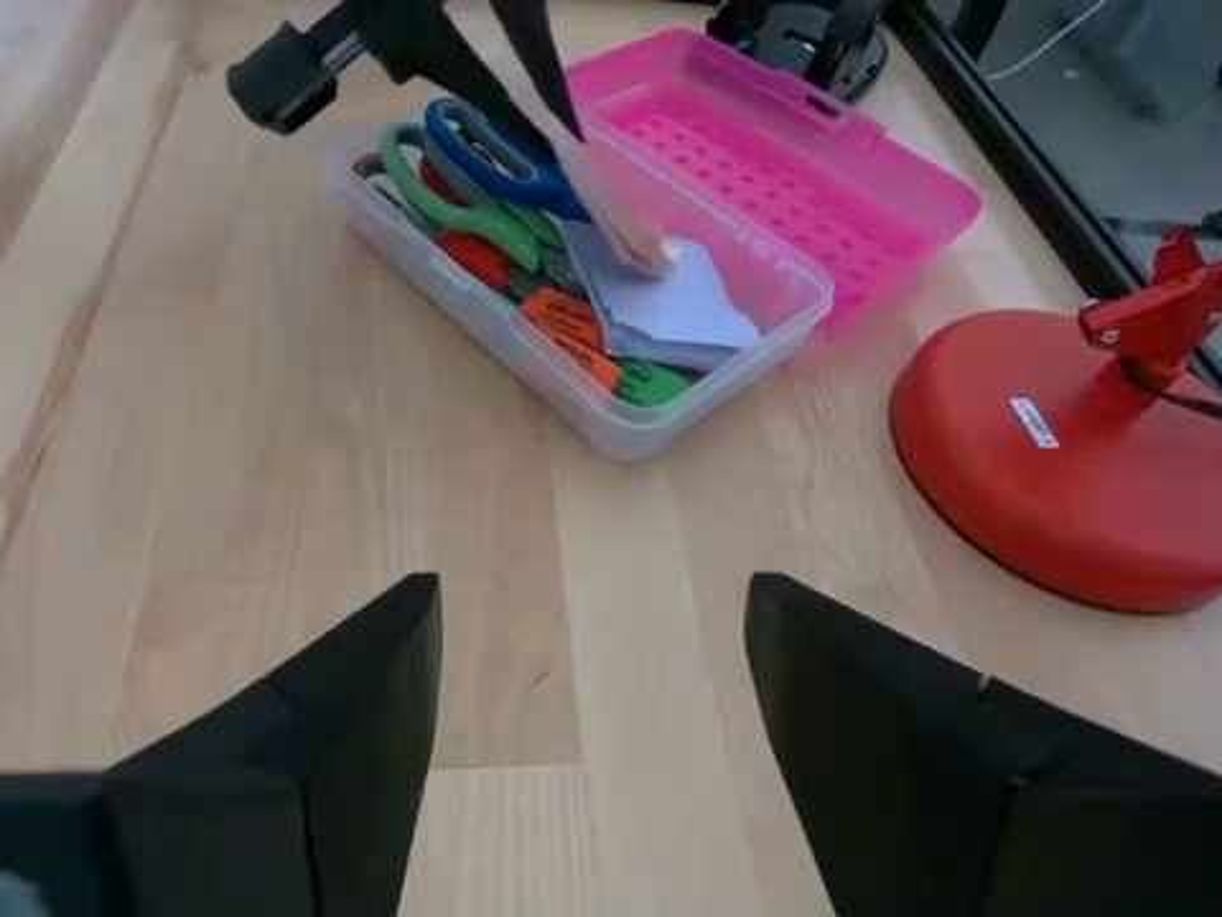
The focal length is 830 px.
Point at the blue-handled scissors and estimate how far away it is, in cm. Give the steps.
Position in the image: (518, 177)
Opposite edges: (426, 114), (585, 220)
Apparent size = √((585 - 426)² + (220 - 114)²) = 191 px
True size ≈ 8.9 cm
Distance = focal length · true size / apparent size = 830 · 8.9 / 191 = 38.7 cm
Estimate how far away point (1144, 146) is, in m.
2.378
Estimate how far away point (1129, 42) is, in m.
2.724
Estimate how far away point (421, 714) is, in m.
0.091
